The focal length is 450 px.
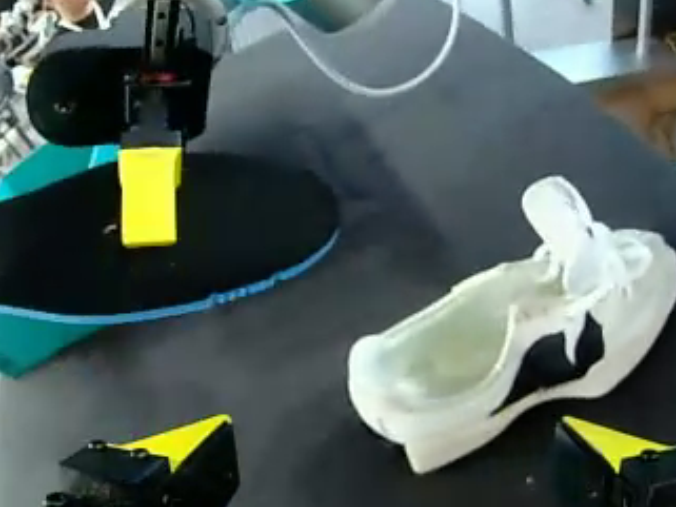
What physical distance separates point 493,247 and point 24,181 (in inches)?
31.90

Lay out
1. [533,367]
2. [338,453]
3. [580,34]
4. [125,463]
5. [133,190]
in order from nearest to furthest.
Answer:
1. [125,463]
2. [133,190]
3. [533,367]
4. [338,453]
5. [580,34]

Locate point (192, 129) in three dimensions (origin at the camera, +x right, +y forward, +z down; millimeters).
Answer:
(-87, 248, -73)

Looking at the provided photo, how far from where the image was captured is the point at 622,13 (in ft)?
5.142

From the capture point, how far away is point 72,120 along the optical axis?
0.220 meters

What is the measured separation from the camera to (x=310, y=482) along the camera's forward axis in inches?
13.19

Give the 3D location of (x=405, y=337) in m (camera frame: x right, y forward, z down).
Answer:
(0.045, 0.293, 0.057)

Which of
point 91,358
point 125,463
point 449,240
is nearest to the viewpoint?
point 125,463

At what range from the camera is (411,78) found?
0.653 m

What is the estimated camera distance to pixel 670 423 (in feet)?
0.859

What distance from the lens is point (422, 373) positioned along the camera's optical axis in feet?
0.928

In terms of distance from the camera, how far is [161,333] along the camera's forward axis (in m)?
0.486

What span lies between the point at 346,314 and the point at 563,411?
8.59 inches

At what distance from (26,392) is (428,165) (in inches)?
24.99

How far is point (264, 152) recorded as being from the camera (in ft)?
2.099

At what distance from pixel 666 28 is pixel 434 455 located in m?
2.297

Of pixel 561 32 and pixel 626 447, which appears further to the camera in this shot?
pixel 561 32

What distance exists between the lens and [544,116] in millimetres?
515

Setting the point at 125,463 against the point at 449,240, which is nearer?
the point at 125,463

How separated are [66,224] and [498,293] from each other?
24.9cm

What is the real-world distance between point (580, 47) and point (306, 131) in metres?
1.819

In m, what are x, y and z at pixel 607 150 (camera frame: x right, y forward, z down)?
(0.316, 0.449, -0.125)

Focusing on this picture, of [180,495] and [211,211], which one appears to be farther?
[211,211]
